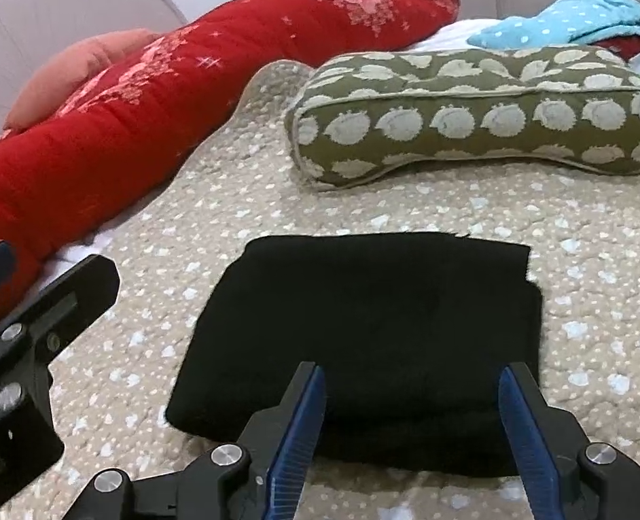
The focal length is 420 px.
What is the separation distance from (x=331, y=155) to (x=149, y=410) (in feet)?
0.96

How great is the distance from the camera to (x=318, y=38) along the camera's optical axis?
71.5 cm

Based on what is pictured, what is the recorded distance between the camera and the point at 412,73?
45.8 cm

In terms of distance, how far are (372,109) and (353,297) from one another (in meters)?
0.23

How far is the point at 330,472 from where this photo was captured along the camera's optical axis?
216 millimetres

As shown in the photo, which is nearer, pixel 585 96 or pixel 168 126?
pixel 585 96

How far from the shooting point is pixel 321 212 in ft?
1.41

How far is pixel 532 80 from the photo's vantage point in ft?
1.22

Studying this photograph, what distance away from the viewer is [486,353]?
191 mm

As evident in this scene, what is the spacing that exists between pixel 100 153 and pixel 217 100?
197mm

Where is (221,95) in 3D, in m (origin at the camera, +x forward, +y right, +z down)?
(0.602, -0.160, -0.249)

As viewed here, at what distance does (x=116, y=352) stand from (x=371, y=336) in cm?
25.0

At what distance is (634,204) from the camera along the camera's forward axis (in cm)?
31.1

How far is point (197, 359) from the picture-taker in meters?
0.25

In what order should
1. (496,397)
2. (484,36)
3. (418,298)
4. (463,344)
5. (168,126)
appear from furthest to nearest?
1. (484,36)
2. (168,126)
3. (418,298)
4. (463,344)
5. (496,397)

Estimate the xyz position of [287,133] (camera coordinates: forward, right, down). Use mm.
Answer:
(456, -40, -140)

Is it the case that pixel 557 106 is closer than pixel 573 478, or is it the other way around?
pixel 573 478

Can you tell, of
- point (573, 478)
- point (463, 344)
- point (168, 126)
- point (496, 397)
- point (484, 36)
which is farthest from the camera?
point (484, 36)

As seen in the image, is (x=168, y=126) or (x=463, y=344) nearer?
(x=463, y=344)

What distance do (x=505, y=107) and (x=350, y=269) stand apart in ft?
0.79

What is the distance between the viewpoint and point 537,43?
0.70 meters

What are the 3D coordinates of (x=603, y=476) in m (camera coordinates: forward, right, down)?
(0.057, 0.050, 0.041)

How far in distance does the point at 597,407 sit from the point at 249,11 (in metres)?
0.77
